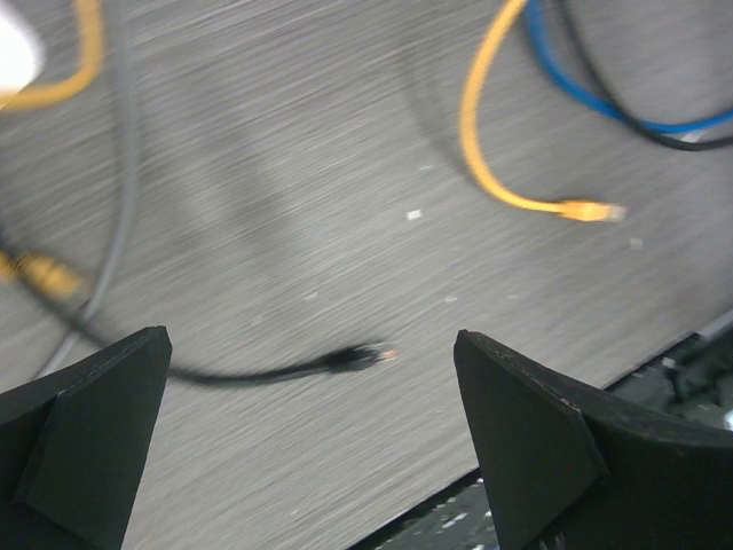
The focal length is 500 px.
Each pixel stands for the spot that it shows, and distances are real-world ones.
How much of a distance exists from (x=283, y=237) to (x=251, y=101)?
7.5 cm

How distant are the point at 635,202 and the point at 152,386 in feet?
1.189

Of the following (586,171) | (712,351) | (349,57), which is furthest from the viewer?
(712,351)

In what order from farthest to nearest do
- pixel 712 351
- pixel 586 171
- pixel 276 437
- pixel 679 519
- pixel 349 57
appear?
pixel 712 351 > pixel 586 171 > pixel 276 437 > pixel 349 57 > pixel 679 519

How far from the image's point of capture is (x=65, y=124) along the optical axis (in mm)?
225

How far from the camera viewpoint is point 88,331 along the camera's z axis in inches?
9.61

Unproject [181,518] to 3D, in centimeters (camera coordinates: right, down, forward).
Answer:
(-11.0, 14.5, 28.4)

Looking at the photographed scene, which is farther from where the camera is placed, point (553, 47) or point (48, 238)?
point (553, 47)

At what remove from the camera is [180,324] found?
263mm

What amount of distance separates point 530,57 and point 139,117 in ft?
0.783

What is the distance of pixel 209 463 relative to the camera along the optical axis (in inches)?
11.19

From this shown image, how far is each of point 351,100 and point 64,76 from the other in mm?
146

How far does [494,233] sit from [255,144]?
0.165 metres

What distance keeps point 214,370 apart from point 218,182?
0.346ft

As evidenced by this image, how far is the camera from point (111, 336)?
0.821ft

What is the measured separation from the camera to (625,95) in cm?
35.5

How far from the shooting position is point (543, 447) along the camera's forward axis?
0.095 metres

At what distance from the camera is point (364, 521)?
1.100ft

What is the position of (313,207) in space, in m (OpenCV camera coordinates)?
(-0.031, -0.038, 0.282)

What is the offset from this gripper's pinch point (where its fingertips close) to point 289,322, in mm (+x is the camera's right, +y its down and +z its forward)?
(-28, 9, 140)

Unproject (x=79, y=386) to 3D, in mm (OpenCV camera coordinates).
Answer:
(-55, 22, 90)

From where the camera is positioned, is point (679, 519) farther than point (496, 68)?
No

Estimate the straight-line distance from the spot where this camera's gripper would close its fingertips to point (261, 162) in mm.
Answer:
147

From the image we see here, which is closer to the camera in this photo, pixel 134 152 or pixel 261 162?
pixel 134 152

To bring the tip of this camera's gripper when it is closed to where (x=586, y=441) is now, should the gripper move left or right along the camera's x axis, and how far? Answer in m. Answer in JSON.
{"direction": "right", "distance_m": 0.052}

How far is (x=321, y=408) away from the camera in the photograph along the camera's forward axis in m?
0.307

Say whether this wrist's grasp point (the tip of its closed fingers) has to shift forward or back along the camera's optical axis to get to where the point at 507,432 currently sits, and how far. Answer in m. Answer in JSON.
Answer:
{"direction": "back", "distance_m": 0.037}
